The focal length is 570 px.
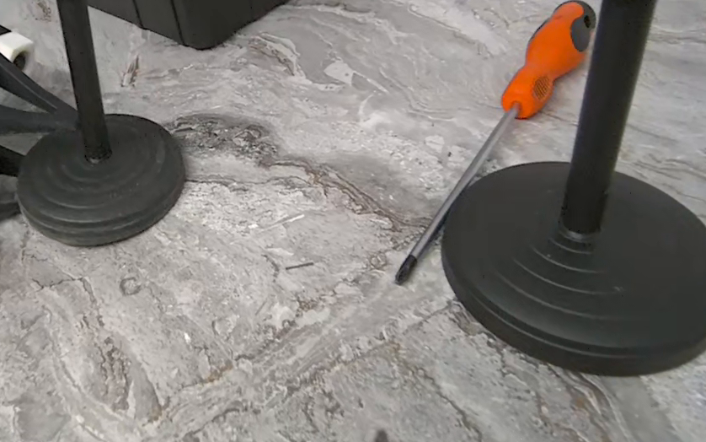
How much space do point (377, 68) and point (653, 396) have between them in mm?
274

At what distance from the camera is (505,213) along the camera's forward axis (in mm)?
317

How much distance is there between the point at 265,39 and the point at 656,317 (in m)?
0.357

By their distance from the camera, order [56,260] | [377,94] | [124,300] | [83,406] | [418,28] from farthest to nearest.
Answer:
[418,28] → [377,94] → [56,260] → [124,300] → [83,406]

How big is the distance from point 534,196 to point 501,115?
95mm

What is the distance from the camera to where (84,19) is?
0.290 metres

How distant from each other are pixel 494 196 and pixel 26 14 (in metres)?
0.574

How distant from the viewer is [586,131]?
0.258m

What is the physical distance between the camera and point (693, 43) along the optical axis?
451 mm

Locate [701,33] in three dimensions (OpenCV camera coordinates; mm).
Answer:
(239, -127, 460)

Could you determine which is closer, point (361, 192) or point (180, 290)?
point (180, 290)

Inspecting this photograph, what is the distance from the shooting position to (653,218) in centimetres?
30.6

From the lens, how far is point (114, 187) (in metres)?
0.327

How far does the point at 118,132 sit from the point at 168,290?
124mm

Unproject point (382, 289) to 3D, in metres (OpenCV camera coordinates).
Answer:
(0.012, 0.031, 0.303)

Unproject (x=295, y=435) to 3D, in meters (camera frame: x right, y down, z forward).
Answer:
(-0.026, 0.083, 0.248)

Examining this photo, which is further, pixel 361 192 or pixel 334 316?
pixel 361 192

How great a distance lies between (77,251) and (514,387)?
0.795 ft

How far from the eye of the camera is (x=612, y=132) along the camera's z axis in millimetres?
254

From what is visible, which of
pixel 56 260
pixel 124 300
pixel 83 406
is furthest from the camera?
pixel 56 260

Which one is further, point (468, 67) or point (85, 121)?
point (468, 67)

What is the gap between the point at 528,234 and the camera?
306 millimetres

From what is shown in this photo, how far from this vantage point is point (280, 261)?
1.036ft
